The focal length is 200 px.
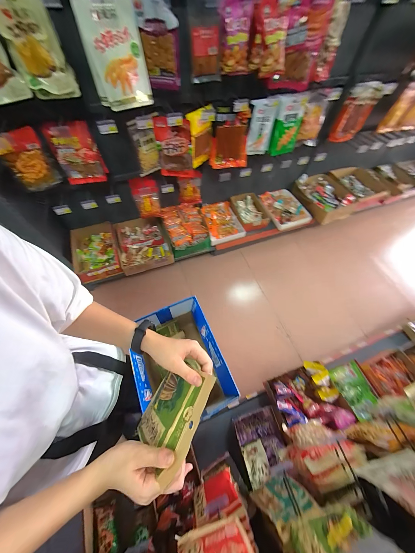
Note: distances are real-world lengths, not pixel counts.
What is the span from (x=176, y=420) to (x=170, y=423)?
0.014 meters

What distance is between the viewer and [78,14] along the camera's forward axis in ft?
1.965

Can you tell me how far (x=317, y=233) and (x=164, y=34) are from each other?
5.589 feet

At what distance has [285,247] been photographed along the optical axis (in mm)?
1981

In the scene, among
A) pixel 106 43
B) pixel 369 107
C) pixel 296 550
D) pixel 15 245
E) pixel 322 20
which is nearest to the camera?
pixel 15 245

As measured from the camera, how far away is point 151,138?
3.088ft

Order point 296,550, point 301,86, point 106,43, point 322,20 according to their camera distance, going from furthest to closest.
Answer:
point 301,86, point 322,20, point 106,43, point 296,550

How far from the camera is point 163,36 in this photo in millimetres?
709

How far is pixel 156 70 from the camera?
78.3cm

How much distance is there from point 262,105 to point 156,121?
506mm

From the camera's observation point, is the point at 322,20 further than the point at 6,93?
Yes

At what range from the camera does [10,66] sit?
25.08 inches

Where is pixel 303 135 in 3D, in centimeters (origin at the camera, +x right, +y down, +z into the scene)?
(55.4, -81.0, 115.3)

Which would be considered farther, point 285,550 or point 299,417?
point 299,417

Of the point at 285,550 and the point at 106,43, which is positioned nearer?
the point at 285,550

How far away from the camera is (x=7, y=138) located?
2.396ft

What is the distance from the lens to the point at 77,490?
257 mm

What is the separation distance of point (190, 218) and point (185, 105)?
0.606 m

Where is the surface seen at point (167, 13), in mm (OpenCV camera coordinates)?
(-136, -884, 674)

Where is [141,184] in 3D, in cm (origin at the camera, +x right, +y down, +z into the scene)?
(-38.0, -52.6, 115.2)

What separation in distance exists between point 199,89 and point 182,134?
231 millimetres

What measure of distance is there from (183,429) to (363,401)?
1.073 metres

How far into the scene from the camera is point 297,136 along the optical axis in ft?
3.845
